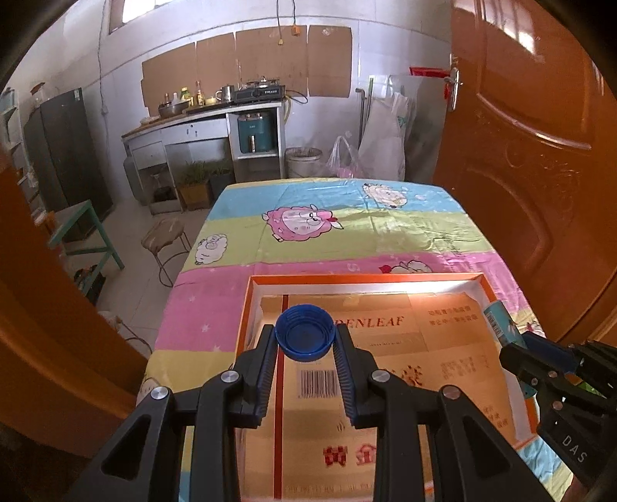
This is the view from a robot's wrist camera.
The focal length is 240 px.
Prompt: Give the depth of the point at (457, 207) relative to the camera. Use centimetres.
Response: 44.7 cm

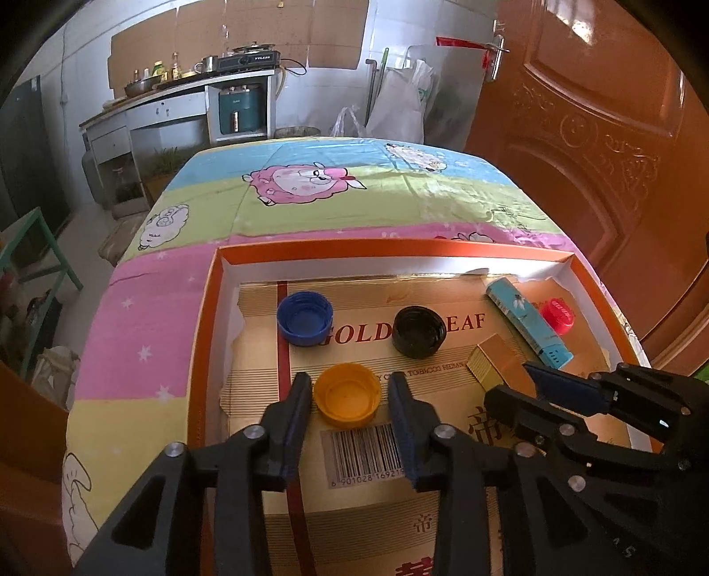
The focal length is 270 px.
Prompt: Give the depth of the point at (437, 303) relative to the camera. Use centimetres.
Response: 17.4 cm

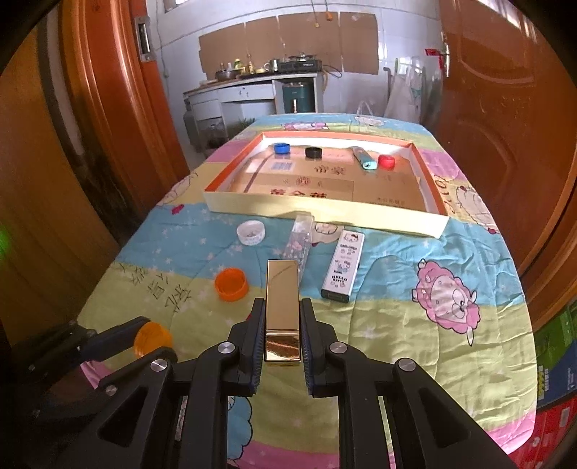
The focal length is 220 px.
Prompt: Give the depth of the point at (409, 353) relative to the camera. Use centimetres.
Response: 14.0 cm

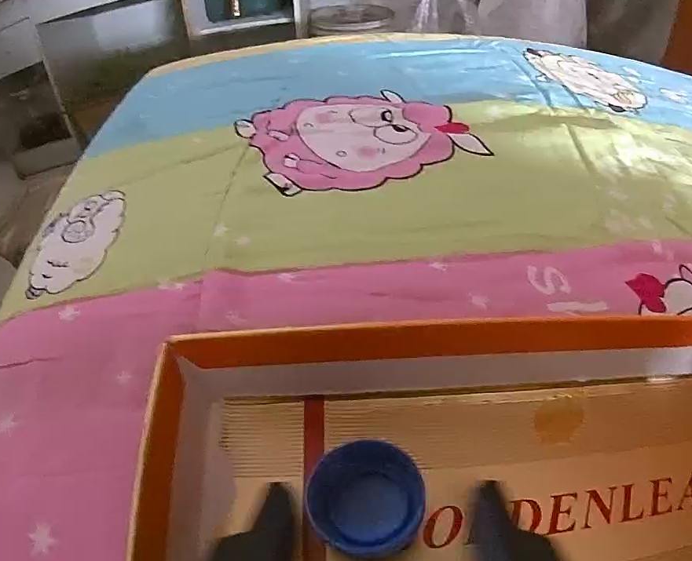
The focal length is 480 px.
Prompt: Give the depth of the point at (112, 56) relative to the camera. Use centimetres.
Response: 153.1 cm

